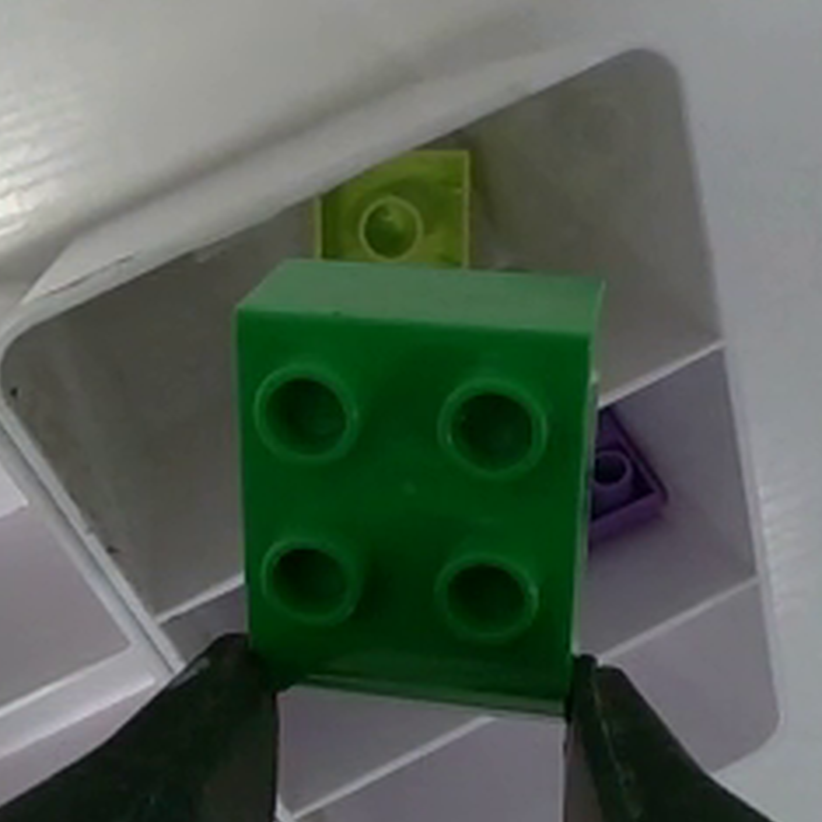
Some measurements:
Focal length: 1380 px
Pushing the purple lego at x=627, y=494 to the green lego at x=417, y=400 moves it, in depth from the camera, closer
To place the green lego at x=417, y=400 at the purple lego at x=627, y=494, the robot would have to move it horizontally to the right in the image.
